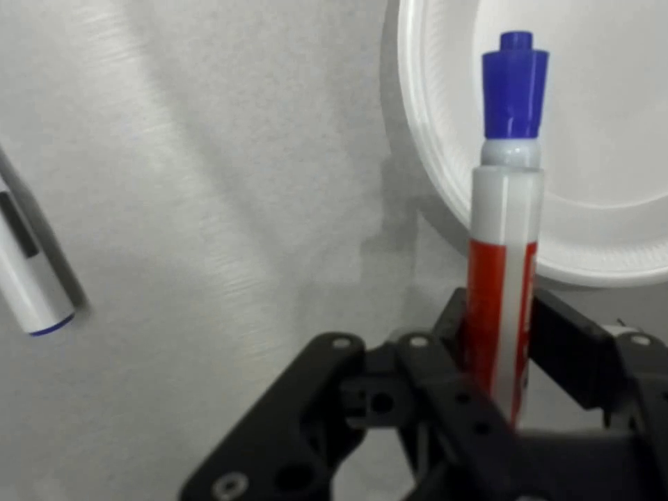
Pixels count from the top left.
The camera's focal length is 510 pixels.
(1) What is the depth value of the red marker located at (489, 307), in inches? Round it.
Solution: 5 inches.
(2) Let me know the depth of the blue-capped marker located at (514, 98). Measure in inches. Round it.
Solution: 5 inches.
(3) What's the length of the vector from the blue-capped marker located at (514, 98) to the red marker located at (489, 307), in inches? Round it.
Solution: 2 inches.
